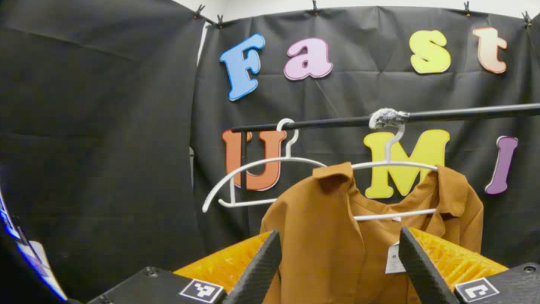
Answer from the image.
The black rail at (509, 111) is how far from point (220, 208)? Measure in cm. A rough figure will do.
107 cm

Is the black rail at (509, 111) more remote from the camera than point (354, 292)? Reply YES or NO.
NO

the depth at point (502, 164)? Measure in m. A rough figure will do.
0.54 m

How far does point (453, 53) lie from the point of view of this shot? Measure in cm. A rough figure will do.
63 cm

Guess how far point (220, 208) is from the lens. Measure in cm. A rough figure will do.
106 cm

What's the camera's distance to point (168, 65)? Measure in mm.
999 mm

